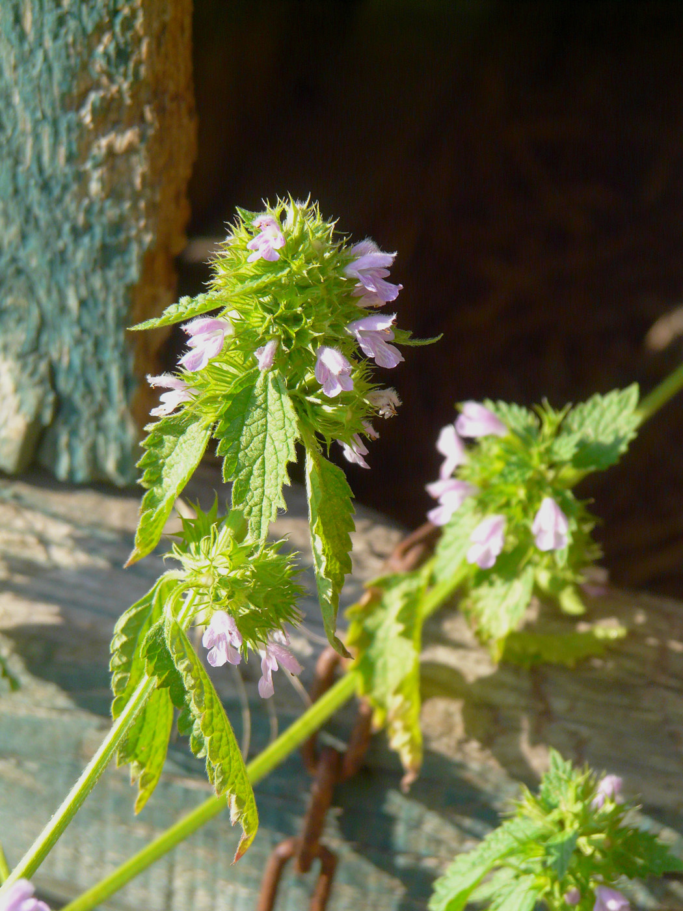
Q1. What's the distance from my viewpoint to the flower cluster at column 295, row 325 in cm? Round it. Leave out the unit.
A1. 22

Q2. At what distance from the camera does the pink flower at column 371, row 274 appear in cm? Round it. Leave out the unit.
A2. 23

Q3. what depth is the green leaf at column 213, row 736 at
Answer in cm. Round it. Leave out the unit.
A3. 22

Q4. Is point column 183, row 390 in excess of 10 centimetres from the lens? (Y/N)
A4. Y

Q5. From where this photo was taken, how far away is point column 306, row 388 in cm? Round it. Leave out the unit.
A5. 23

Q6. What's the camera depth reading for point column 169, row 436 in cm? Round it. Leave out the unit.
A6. 23

